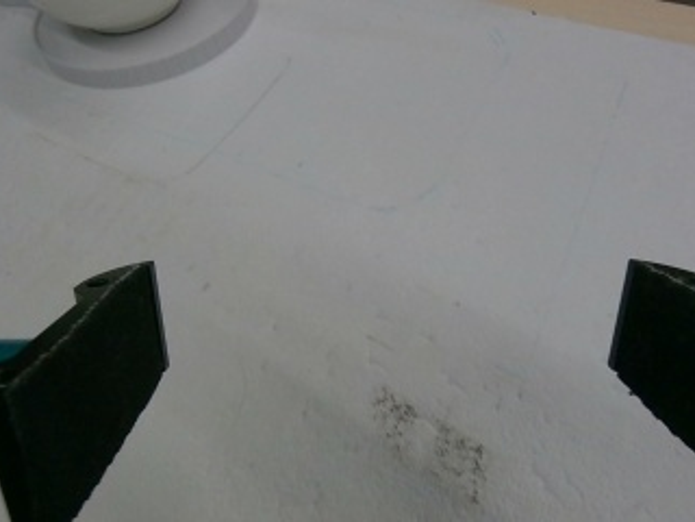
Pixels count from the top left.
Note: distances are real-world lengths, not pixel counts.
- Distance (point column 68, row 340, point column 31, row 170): 10.9 inches.
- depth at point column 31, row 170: 11.2 inches.
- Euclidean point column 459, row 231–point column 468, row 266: 0.8 inches.
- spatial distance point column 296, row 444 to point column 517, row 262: 5.1 inches.
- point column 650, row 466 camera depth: 7.0 inches.
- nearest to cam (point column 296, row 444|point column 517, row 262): Point column 296, row 444.
